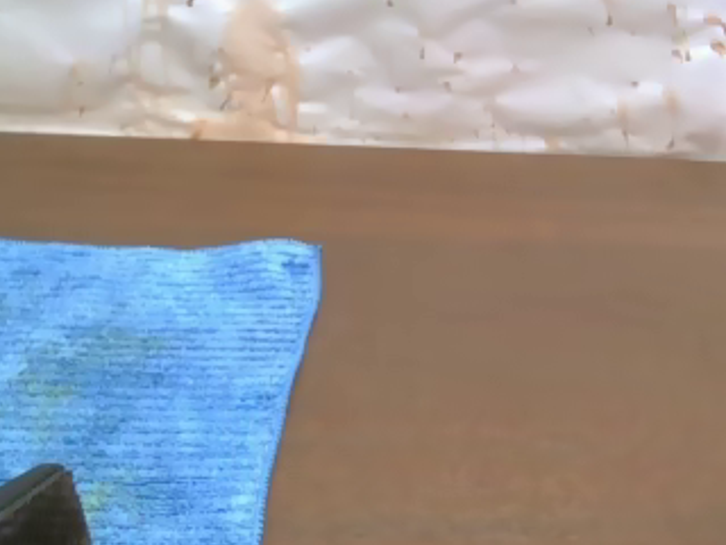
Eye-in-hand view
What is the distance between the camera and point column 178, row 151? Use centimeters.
60.2 centimeters
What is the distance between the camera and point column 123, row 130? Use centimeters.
62.9 centimeters
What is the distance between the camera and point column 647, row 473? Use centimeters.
31.9 centimeters
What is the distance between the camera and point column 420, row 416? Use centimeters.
34.8 centimeters
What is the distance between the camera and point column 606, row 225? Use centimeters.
50.3 centimeters
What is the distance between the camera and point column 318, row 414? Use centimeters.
35.0 centimeters
